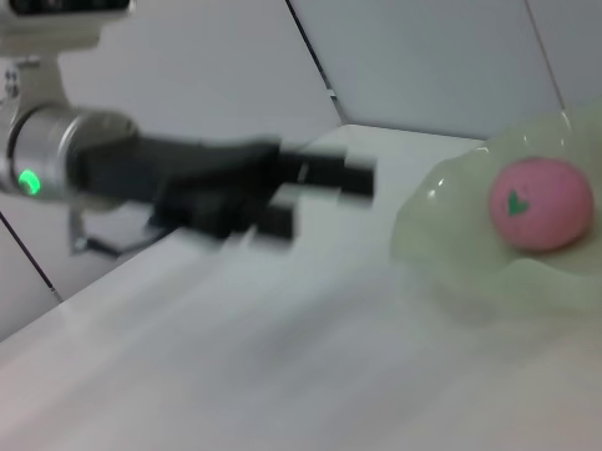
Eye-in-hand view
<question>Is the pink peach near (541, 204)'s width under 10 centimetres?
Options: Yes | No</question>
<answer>Yes</answer>
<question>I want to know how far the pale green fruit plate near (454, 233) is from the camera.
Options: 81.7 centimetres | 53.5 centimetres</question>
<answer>53.5 centimetres</answer>
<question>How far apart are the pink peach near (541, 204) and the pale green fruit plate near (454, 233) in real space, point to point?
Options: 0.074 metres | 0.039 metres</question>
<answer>0.074 metres</answer>
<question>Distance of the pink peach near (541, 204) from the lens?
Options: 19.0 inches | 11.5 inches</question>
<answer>19.0 inches</answer>
